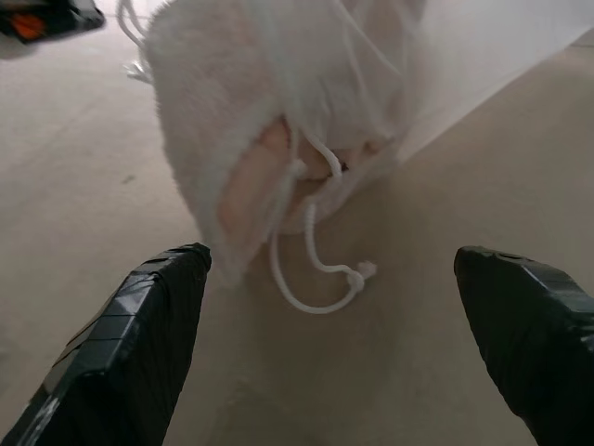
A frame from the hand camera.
Operator: Calculate the distance from the spot at (124, 309) to the spot at (537, 321). [centimeters]
Robot: Between the spot at (124, 309) and the spot at (537, 321), the distance is 7.6 centimetres.
Operator: I want to know how far the spot at (166, 387) is from the camera. [centimeters]
Robot: Looking through the camera, the spot at (166, 387) is about 7.2 centimetres away.
Operator: The spot at (490, 369) is how far from the camera (centimeters)?
Robot: Measured from the camera, the spot at (490, 369) is 8.2 centimetres away.
Operator: How far do you reckon the spot at (490, 369) is from the spot at (166, 387) (centimeters)?
Robot: In the real scene, the spot at (490, 369) and the spot at (166, 387) are separated by 7.0 centimetres, point to point.
Operator: How far does the camera sit from the spot at (571, 282) (centimeters)?
Robot: Relative to the camera, the spot at (571, 282) sits at a depth of 6.9 centimetres.
Operator: Based on this photo, what's the distance between the spot at (571, 282) and the spot at (194, 272) (centimeters)?
Robot: The vector from the spot at (571, 282) to the spot at (194, 272) has a length of 7.7 centimetres.
Operator: distance camera the spot at (537, 321)
[centimeters]
Robot: In camera coordinates, the spot at (537, 321) has a depth of 6.8 centimetres.
Operator: Is the gap between the camera and the spot at (194, 272) smaller than 10 centimetres? Answer yes or no.
Robot: Yes
